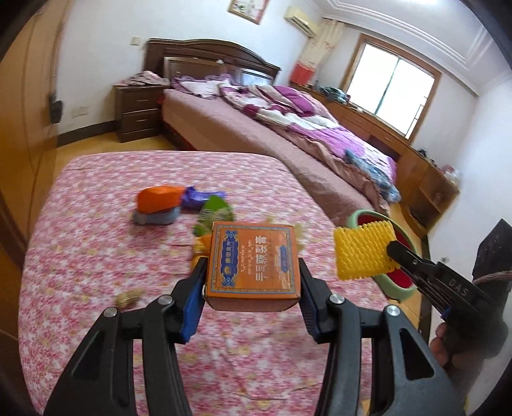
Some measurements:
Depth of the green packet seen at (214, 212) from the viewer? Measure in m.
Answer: 0.280 meters
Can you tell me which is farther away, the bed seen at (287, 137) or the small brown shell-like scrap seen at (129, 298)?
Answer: The bed
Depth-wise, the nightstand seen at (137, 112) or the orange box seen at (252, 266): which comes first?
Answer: The orange box
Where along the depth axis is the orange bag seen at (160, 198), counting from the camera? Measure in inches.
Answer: 9.1 inches
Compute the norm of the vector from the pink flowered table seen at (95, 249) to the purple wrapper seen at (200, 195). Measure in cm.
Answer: 18.6 centimeters
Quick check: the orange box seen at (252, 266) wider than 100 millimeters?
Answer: No
